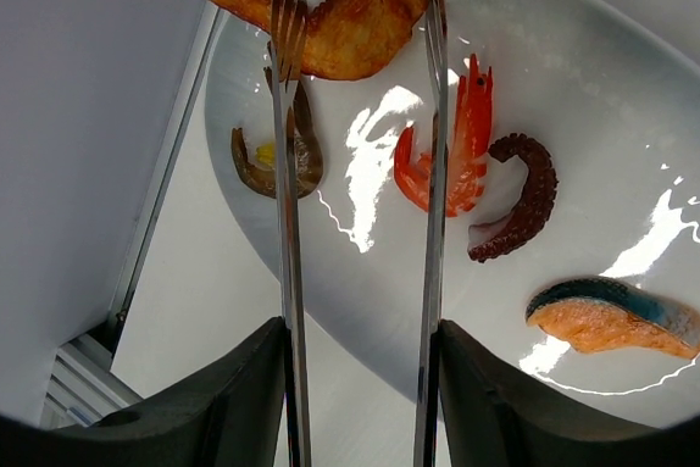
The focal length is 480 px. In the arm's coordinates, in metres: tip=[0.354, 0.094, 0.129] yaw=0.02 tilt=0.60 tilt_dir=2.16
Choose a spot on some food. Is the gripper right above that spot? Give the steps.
Food: at (593, 313)
Spot straight below the gripper: (438, 239)
Gap right in the picture ≈ 0.076 m
Gap up in the picture ≈ -0.027 m
Picture right, in the arm's axes = (cos(yaw), sin(yaw)) = (cos(0.02), sin(0.02)) = (1.000, 0.020)
Picture up, in the arm's axes = (-sin(yaw), cos(yaw)) = (-0.020, 1.000)
Move = gap right × picture right + gap up × picture up = 0.076 × (1.000, 0.020) + (-0.027) × (-0.020, 1.000) = (0.077, -0.025) m
Goal = tip + move = (0.354, 0.094) + (0.077, -0.025) = (0.431, 0.069) m
Distance to move = √(0.077² + (-0.025)²) = 0.081 m
Lined up (within 0.02 m)? 0.081 ≥ 0.02, so no
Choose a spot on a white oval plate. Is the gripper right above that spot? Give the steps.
White oval plate: at (653, 146)
Spot straight below the gripper: (438, 239)
Gap right in the picture ≈ 0.087 m
Gap up in the picture ≈ 0.051 m
Picture right, in the arm's axes = (cos(yaw), sin(yaw)) = (cos(0.02), sin(0.02)) = (1.000, 0.020)
Picture up, in the arm's axes = (-sin(yaw), cos(yaw)) = (-0.020, 1.000)
Move = gap right × picture right + gap up × picture up = 0.087 × (1.000, 0.020) + 0.051 × (-0.020, 1.000) = (0.086, 0.053) m
Goal = tip + move = (0.354, 0.094) + (0.086, 0.053) = (0.440, 0.147) m
Distance to move = √(0.086² + 0.053²) = 0.101 m
Lined up (within 0.02 m)? 0.101 ≥ 0.02, so no
